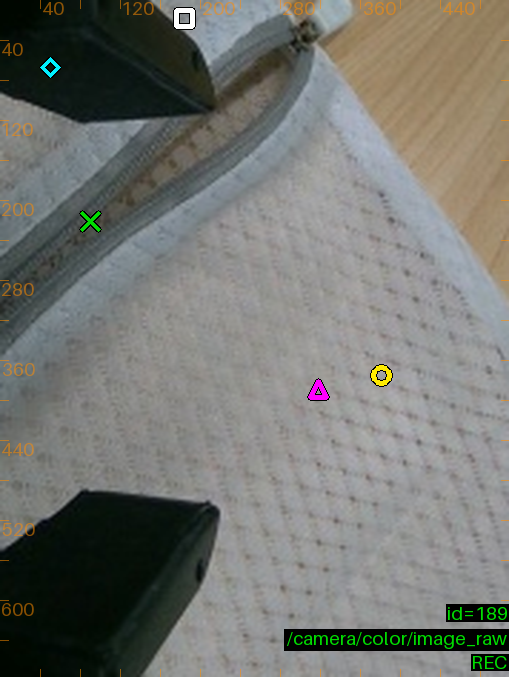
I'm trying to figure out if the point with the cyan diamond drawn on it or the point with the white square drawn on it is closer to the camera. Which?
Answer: point with the cyan diamond drawn on it
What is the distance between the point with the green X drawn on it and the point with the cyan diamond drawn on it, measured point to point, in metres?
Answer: 0.061
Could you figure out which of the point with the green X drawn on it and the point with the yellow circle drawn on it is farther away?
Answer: point with the yellow circle drawn on it
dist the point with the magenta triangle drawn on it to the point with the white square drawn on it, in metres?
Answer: 0.096
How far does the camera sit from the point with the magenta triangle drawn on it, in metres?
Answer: 0.163
